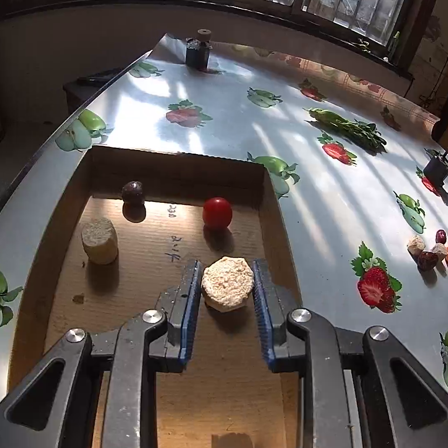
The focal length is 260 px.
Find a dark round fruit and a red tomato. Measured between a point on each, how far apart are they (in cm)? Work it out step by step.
Dark round fruit: at (133, 191), depth ≈ 24.3 cm
Red tomato: at (217, 212), depth ≈ 23.9 cm
Difference in the image plane ≈ 8.5 cm
Depth difference = 24.3 - 23.9 = 0.4 cm
Total distance = √(difference in the image plane² + depth difference²) = √(8.5² + 0.4²) = 8.5 cm
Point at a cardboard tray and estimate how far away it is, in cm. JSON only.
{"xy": [226, 409], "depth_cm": 14.3}
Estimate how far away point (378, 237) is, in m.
0.297
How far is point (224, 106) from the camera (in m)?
0.442
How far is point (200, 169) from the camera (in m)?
0.281
